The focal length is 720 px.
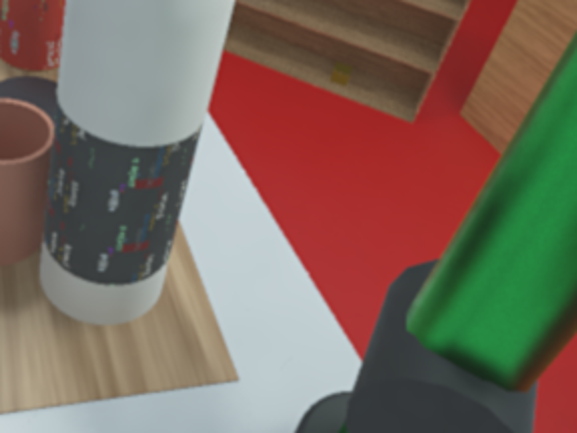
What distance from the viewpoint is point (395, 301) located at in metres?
0.377

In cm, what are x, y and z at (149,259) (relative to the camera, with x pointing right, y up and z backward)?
(-8.7, -2.8, -45.1)

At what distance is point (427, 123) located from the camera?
2.504m

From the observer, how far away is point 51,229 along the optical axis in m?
0.442

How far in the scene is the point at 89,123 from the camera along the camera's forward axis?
1.215ft

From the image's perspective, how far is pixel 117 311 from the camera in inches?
18.59

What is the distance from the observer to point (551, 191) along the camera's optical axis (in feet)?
0.892

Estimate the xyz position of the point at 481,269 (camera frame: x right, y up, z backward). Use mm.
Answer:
(73, -19, -304)

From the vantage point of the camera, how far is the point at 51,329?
0.463 metres

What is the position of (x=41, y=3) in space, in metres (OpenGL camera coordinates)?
(-0.220, 0.190, -0.603)

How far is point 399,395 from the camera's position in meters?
0.334

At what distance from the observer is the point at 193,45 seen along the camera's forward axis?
13.62 inches
